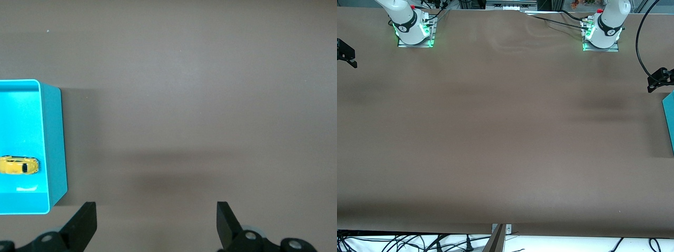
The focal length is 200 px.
From the spot at pixel (92, 65) to the bin at (53, 142) it is 22.4cm.
The camera sees the bin at (53, 142) at a depth of 51.3cm.
The z-distance from the camera to the spot at pixel (92, 65) is 54.5cm.
The distance from the camera to the spot at pixel (260, 22) is 52.6cm.
Going straight from the spot at pixel (89, 19) to the spot at pixel (262, 29) covers 45.4cm.
The spot at pixel (292, 22) lies at roughly 52.5cm from the camera.
